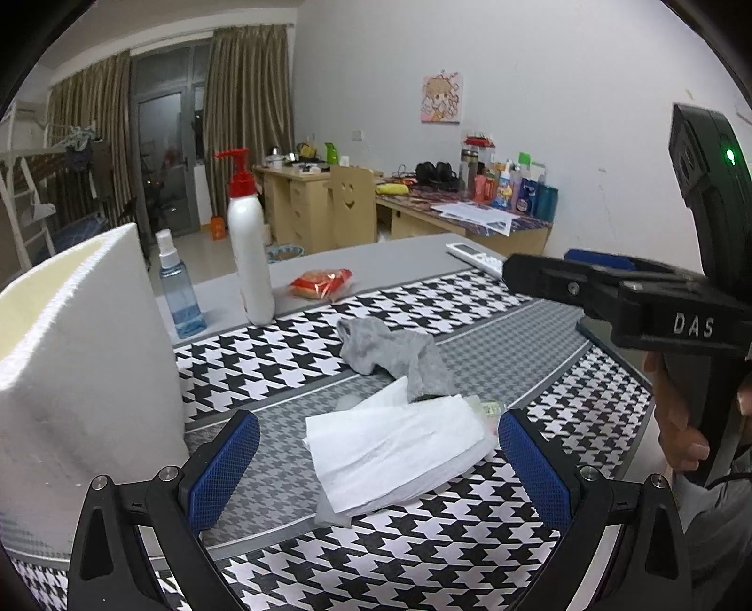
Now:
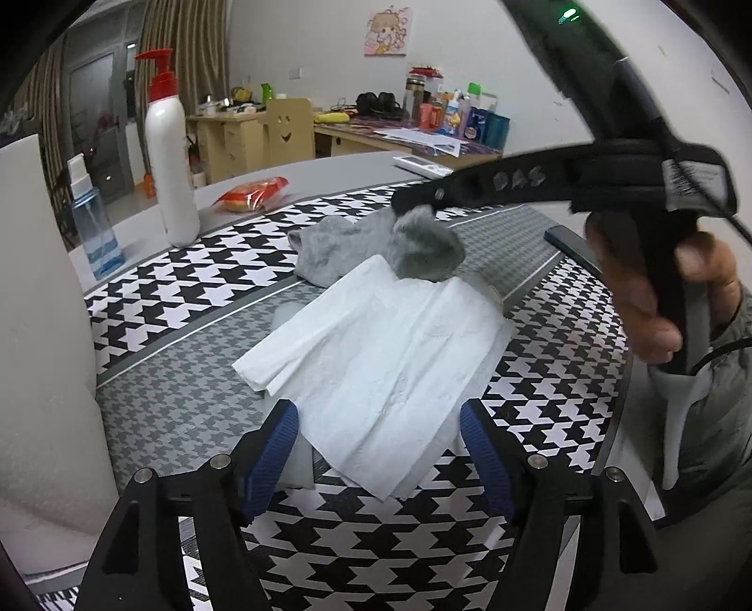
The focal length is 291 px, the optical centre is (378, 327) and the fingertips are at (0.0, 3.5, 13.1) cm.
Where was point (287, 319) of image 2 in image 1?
[348, 408]
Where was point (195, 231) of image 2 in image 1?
[271, 313]
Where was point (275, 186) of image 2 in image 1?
[340, 279]
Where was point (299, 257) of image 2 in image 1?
[346, 345]
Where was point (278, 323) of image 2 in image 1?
[339, 408]
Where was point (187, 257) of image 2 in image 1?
[264, 337]
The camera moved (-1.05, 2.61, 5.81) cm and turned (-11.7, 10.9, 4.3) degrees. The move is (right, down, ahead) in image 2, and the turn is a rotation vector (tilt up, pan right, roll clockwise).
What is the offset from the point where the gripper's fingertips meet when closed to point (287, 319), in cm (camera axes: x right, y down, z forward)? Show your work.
Same point in image 1: (348, 408)
Lens distortion: too large to triangulate
Estimated depth ≈ 16.1 cm
Right of the camera ≈ -5.2 cm
Down from the camera ≈ -0.5 cm
From the fingertips = (right, down, depth) − fingertips = (-5.2, -0.5, 16.1) − (0.0, 3.5, 13.1) = (-5.2, -4.0, 3.0) cm
Between the fingers? no
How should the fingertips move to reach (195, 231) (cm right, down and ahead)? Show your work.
Same point in image 1: (271, 313)
Lens distortion: too large to triangulate
Estimated depth ≈ 22.9 cm
Right of the camera ≈ -17.8 cm
Down from the camera ≈ -9.3 cm
From the fingertips = (right, down, depth) − fingertips = (-17.8, -9.3, 22.9) − (0.0, 3.5, 13.1) = (-17.8, -12.8, 9.8) cm
Between the fingers? no
